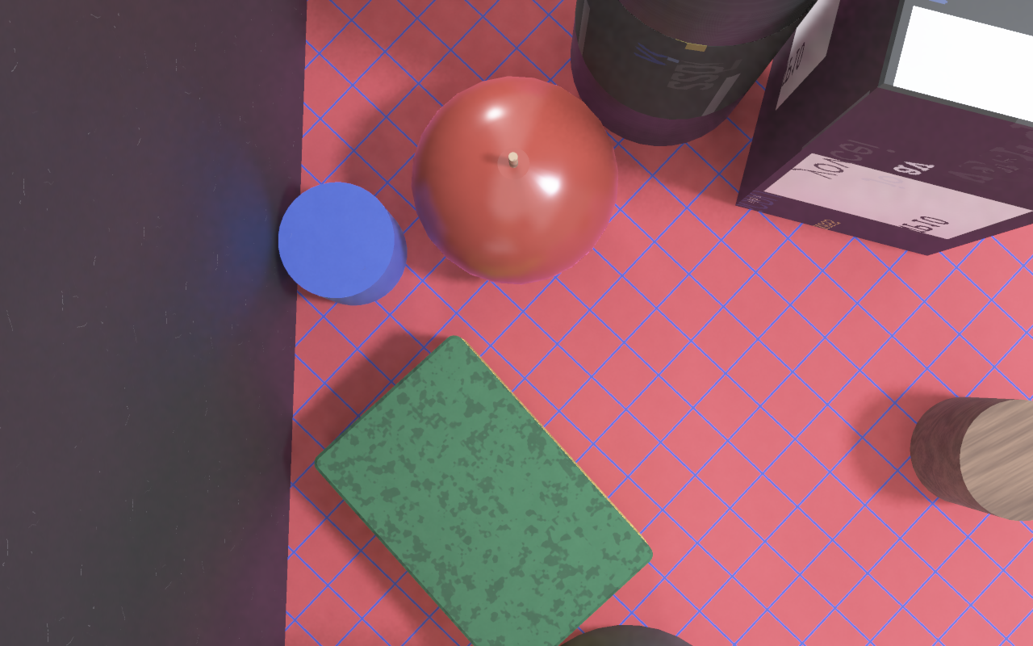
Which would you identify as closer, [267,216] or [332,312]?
[267,216]

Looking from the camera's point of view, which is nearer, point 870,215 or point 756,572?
point 870,215

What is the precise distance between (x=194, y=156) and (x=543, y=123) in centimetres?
10.4

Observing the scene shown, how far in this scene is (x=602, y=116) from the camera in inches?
14.58

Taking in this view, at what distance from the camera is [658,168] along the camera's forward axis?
0.379 m

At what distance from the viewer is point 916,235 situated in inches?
13.74

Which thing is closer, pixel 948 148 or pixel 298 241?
pixel 948 148

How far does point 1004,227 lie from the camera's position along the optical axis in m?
0.309

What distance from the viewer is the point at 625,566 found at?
34.1 cm

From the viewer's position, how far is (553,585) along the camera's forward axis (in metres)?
0.341

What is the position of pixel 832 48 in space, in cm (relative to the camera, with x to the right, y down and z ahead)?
(7.7, -6.7, 28.0)

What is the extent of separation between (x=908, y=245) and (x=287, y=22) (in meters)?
0.208

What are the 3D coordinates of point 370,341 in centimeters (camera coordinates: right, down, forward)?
(-4.8, 0.6, 37.8)

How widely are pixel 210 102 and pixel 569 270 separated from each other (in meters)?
0.143

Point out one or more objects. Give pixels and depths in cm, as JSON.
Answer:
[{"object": "cylinder", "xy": [342, 244], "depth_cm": 34.3}]

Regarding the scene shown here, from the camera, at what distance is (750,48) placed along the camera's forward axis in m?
0.270

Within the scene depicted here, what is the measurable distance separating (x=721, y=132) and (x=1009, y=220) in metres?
0.106

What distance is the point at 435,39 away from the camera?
0.382m
